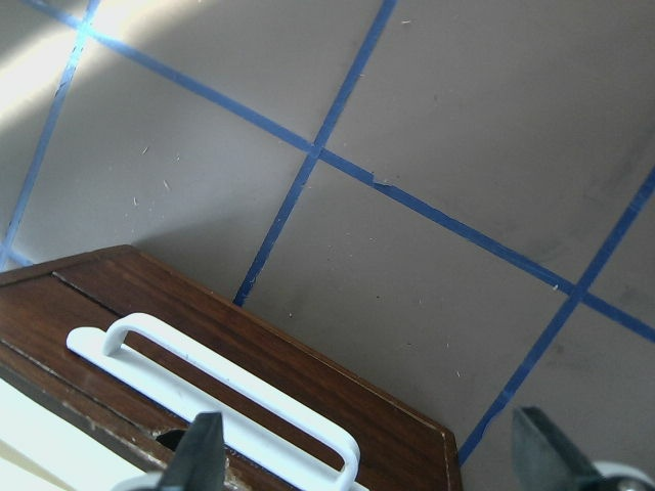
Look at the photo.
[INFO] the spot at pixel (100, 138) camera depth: 17.3 in
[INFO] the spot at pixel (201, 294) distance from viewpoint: 16.6 in
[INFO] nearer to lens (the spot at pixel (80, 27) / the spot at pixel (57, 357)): the spot at pixel (57, 357)
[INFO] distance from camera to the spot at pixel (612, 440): 15.5 in
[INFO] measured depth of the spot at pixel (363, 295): 16.3 in
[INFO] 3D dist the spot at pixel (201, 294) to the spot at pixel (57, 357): 6.4 in
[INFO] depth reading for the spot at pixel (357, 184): 15.8 in
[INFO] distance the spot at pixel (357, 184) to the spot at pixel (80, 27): 11.3 in
